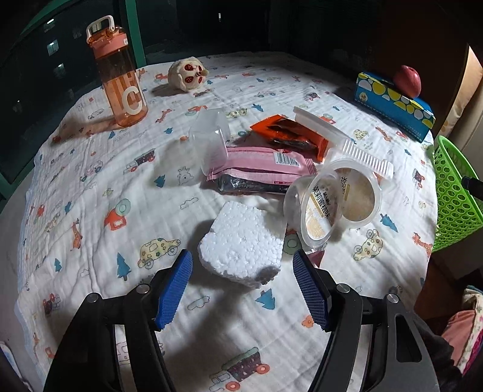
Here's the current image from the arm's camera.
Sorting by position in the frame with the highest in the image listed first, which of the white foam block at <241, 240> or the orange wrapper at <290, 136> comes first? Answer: The orange wrapper
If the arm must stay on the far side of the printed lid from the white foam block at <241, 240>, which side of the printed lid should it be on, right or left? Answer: Right
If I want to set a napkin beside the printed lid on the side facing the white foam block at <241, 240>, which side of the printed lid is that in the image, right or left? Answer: Left
